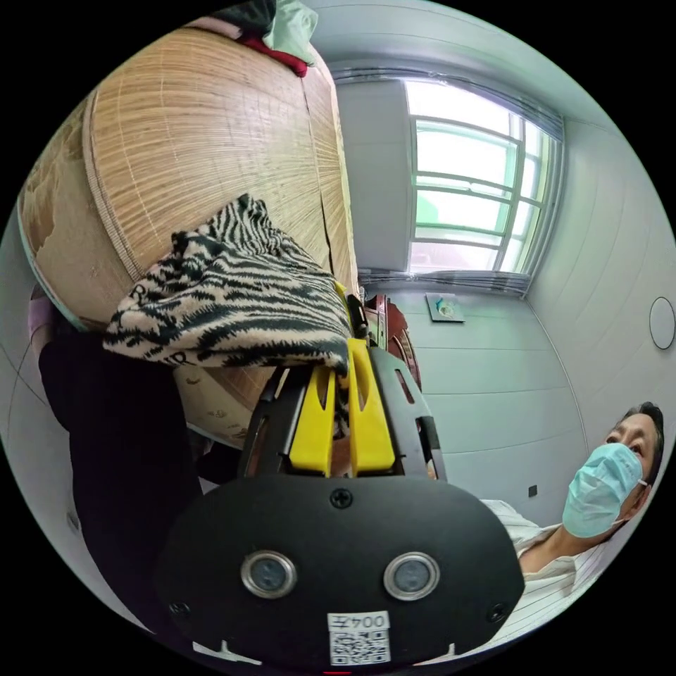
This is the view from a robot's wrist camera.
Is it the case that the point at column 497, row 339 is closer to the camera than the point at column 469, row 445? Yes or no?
no

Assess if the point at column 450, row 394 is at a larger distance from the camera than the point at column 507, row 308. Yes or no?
no

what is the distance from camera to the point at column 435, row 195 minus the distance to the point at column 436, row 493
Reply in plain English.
Approximately 190cm.

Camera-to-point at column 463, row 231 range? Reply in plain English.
I'd say 226cm.

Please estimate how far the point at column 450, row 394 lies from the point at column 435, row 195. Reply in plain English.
Looks like 243cm.

